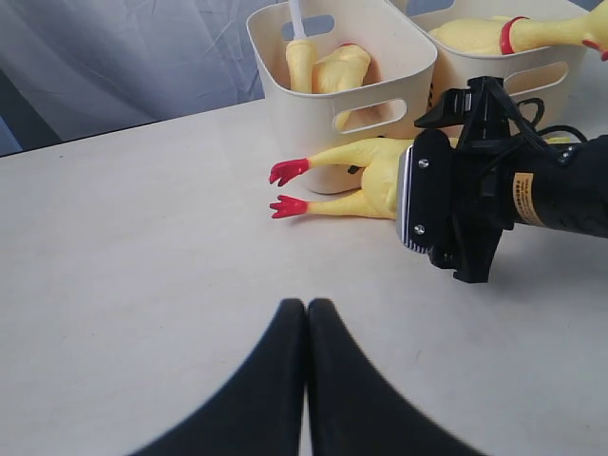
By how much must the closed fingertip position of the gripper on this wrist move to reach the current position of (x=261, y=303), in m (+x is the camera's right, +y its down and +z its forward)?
(-0.042, 0.063, 0.337)

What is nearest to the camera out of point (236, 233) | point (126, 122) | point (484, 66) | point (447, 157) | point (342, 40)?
point (447, 157)

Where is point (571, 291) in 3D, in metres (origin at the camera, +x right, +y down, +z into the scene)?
(0.246, 0.078, 0.434)

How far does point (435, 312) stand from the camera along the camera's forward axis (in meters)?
0.43

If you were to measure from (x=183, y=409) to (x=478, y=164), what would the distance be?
0.30 meters

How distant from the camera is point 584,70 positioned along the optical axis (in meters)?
0.70

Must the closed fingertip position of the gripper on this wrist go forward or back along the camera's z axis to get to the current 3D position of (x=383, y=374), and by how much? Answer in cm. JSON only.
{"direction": "forward", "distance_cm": 27.4}

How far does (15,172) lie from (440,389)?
60.9 centimetres

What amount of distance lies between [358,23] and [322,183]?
0.816 feet

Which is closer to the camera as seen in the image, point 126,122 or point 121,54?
point 121,54

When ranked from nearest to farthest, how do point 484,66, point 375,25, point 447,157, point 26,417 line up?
point 447,157, point 26,417, point 484,66, point 375,25

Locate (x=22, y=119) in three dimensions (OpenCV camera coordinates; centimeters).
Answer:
(-56.5, -17.6, 95.2)

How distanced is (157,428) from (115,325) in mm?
117

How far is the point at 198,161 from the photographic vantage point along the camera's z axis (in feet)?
2.07

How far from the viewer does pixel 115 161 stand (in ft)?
2.13

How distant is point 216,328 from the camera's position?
0.44 metres

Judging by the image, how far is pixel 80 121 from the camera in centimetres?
97.6

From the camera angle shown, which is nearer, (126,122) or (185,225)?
(185,225)

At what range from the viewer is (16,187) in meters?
0.63

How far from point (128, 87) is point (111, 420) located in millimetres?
676

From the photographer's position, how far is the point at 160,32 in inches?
31.23

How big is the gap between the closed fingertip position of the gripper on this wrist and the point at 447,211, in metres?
0.21

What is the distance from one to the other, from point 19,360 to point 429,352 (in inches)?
14.73

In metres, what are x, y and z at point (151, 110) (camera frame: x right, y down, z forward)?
(-0.306, -0.194, 0.949)

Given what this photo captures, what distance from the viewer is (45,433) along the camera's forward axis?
38.7 cm

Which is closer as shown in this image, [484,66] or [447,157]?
[447,157]

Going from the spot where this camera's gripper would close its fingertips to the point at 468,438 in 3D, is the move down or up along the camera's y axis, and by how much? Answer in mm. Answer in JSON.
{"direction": "down", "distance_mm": 141}
